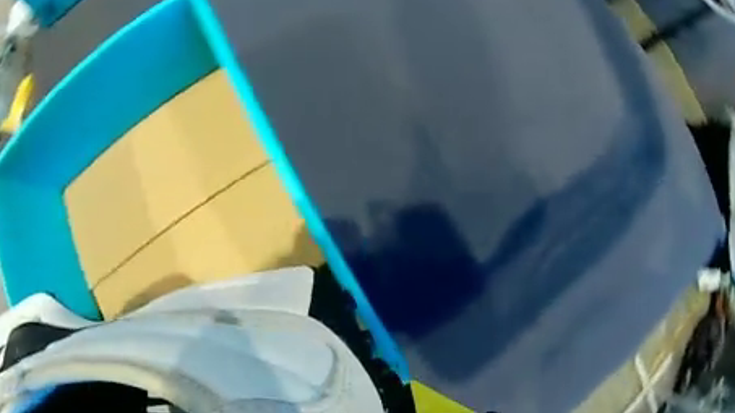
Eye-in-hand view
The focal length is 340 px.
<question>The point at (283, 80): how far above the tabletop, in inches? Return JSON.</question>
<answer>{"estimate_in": 0}</answer>
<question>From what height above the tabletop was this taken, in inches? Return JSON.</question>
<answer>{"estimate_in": 14}</answer>
